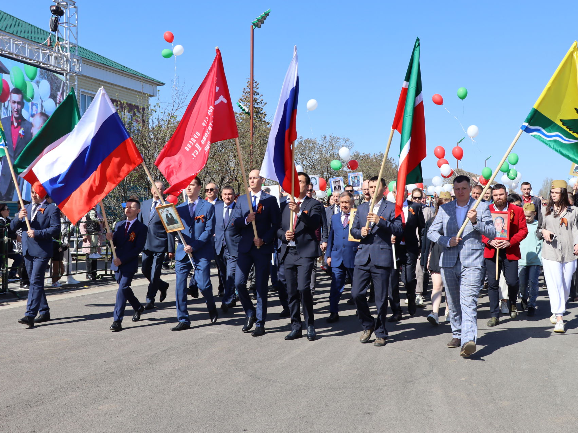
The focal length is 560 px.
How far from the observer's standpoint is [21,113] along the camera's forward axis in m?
18.1

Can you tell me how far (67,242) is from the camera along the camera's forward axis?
12528 millimetres

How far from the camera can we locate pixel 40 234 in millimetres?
7928

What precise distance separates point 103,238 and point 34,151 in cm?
534

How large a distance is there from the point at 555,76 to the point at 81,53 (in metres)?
33.2

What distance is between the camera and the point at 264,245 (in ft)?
24.1

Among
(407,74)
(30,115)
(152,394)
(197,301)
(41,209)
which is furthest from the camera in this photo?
(30,115)

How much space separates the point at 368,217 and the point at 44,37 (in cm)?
3069

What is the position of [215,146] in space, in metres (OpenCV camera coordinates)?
(-2.89, -2.75, 22.11)

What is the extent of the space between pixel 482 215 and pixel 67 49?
16.4m

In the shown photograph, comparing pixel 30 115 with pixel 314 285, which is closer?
pixel 314 285

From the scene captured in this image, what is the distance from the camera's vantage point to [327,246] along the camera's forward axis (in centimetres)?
930

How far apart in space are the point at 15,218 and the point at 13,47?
1131 centimetres

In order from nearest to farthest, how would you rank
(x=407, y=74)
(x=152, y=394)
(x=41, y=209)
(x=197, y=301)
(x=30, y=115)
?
(x=152, y=394) < (x=407, y=74) < (x=41, y=209) < (x=197, y=301) < (x=30, y=115)

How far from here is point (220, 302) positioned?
10.3 meters

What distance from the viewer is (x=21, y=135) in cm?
1807

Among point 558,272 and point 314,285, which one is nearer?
point 558,272

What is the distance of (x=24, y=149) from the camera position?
27.7 feet

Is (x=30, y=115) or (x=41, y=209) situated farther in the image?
(x=30, y=115)

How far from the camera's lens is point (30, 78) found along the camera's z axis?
1807 cm

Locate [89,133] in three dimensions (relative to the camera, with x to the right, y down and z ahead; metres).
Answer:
(-2.75, -1.14, 7.76)

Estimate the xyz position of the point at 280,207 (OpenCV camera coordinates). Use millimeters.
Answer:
(-113, -119, 7804)

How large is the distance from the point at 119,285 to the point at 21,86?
1291cm
